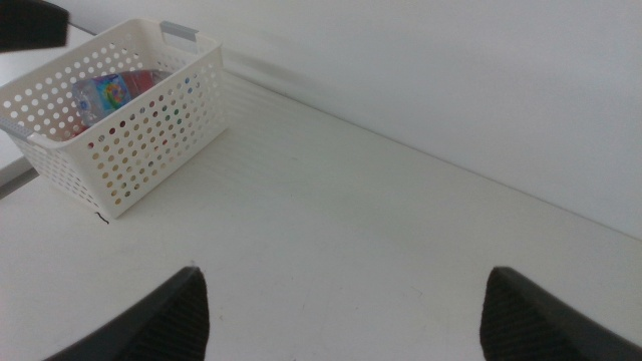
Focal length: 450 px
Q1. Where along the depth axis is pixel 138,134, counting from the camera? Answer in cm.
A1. That's 56.3 cm.

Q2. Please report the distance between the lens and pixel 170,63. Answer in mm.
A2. 716 mm or so.

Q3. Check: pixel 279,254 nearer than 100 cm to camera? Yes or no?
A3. yes

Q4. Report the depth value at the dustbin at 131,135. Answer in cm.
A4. Depth: 55.4 cm.

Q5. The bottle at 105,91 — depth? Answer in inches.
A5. It's roughly 24.9 in from the lens.

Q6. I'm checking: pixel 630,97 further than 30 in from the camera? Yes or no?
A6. no

